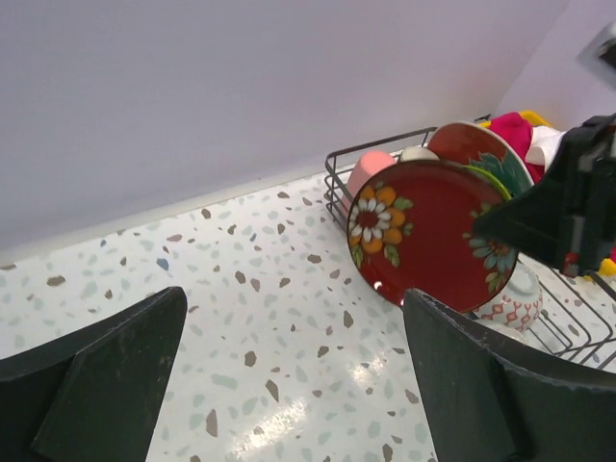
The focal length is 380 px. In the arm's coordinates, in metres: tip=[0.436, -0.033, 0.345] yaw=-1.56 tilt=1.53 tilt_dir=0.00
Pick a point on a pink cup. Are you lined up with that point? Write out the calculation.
Pink cup: pixel (372, 161)
Spot straight below the gripper: (251, 448)
Gap right in the picture ≈ 0.126 m
Gap up in the picture ≈ 0.329 m
Picture right, in the arm's axes = (cos(yaw), sin(yaw)) = (cos(-1.56), sin(-1.56)) = (0.011, -1.000)
Picture up, in the arm's axes = (-sin(yaw), cos(yaw)) = (1.000, 0.011)
Move = gap right × picture right + gap up × picture up = 0.126 × (0.011, -1.000) + 0.329 × (1.000, 0.011) = (0.330, -0.122) m
Goal = tip + move = (0.436, -0.033) + (0.330, -0.122) = (0.766, -0.155) m
Distance to move = √(0.330² + (-0.122)²) = 0.352 m
Lined up (within 0.02 m)? 0.352 ≥ 0.02, so no
